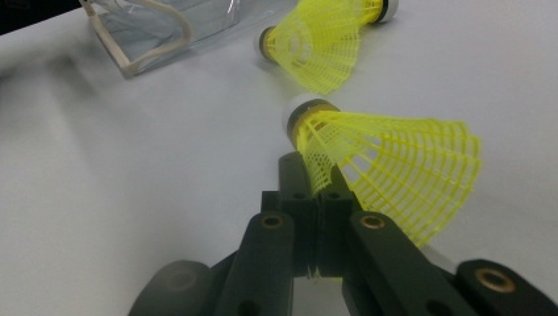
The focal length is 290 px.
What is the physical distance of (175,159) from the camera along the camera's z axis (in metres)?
0.182

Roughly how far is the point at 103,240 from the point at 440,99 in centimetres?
21.4

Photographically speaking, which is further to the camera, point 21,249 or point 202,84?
point 202,84

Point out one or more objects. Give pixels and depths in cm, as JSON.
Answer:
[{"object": "shuttlecock", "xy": [387, 166], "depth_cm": 13.8}]

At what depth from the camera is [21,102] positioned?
26.6 centimetres

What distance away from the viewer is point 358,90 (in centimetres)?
19.9

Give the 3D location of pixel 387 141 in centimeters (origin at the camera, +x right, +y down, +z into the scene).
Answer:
(5.2, -0.8, 13.8)

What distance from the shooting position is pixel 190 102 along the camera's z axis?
8.67 inches

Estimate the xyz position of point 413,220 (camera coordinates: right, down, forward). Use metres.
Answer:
(0.054, 0.025, 0.113)

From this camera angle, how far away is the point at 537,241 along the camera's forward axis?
0.385 feet

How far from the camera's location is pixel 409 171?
0.419 feet

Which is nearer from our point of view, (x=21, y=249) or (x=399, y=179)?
(x=399, y=179)

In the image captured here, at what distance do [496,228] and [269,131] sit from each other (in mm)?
128

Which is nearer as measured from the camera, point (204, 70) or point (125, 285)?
point (125, 285)

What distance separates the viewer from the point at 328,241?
7.7cm

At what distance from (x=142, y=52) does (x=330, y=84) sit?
199 millimetres

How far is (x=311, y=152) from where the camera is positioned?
0.349 ft

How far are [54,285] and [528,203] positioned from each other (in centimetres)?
22.7
